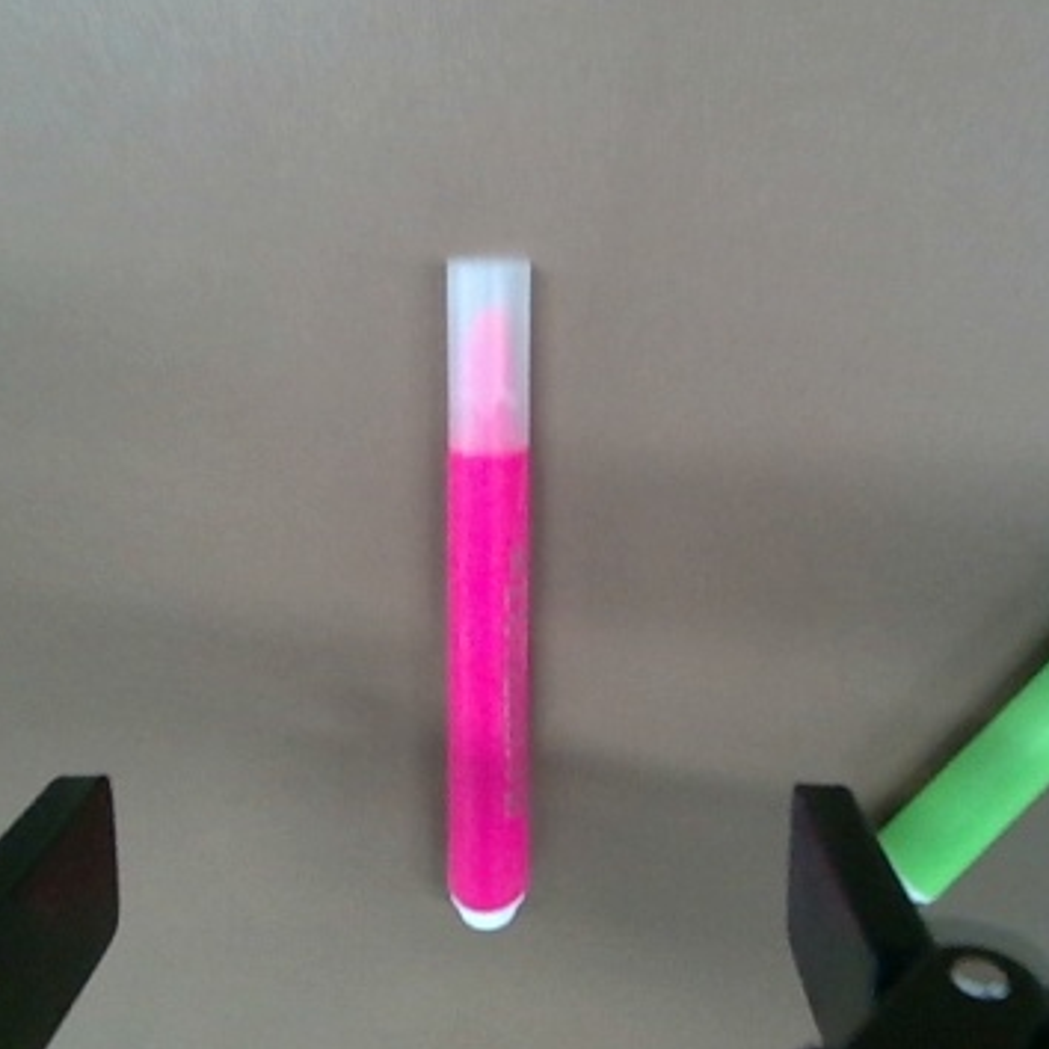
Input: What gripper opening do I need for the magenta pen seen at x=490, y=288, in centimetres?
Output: 1.5cm.
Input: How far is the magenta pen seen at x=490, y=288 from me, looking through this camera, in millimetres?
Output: 211mm.
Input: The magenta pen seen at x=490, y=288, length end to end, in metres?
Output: 0.131m.
